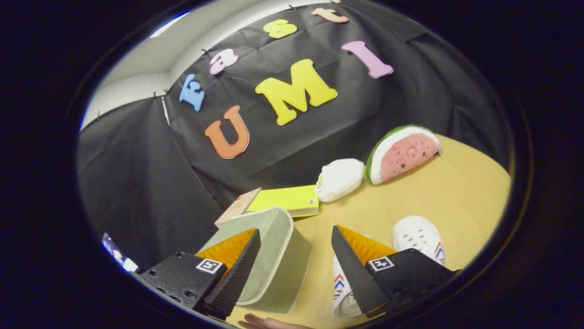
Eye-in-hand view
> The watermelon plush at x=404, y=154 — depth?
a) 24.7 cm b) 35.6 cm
b)
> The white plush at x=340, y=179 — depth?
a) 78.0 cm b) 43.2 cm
b)
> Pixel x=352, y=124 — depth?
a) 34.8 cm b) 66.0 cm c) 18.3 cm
b)
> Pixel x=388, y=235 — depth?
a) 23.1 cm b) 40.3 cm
a)
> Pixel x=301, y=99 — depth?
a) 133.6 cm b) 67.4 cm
b)
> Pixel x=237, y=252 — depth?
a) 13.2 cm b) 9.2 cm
b)
